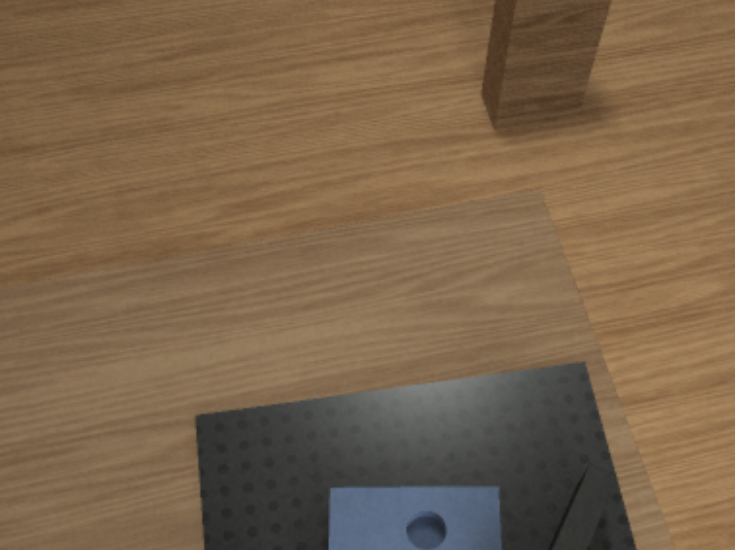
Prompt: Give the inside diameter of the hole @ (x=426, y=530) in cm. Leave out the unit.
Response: 4.2

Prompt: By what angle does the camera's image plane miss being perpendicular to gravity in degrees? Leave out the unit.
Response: 31

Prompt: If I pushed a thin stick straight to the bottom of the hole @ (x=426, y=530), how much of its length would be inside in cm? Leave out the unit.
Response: 1.9

